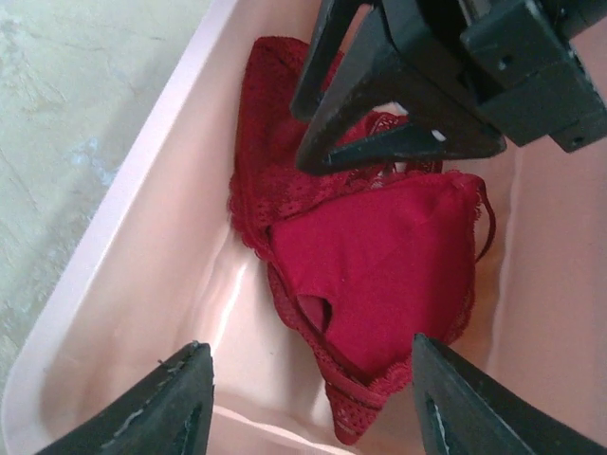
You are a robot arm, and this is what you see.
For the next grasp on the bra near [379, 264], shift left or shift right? From what I can see, right.
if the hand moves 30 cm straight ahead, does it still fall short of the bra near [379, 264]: Nope.
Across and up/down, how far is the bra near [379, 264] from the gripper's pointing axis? Go 4.5 cm right and 5.0 cm down.
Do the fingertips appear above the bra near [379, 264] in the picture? Nope.
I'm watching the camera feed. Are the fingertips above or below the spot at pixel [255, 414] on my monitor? The fingertips appear above the spot at pixel [255, 414] in the image.
